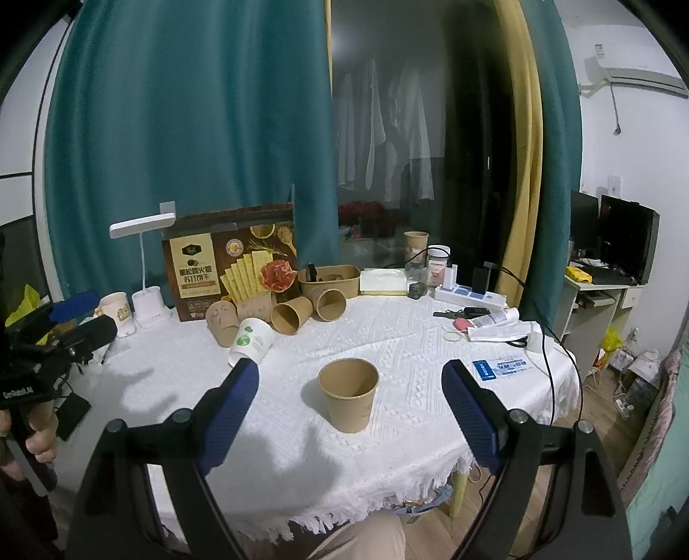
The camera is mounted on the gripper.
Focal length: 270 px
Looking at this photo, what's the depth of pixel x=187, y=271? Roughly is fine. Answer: Around 54 centimeters.
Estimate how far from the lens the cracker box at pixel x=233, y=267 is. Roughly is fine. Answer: Around 58 centimeters.
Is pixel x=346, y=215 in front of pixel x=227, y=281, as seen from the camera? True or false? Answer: False.
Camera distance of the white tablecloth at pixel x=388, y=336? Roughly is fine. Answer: Around 53 centimeters.
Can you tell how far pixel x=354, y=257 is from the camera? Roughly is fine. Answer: Around 114 centimeters.
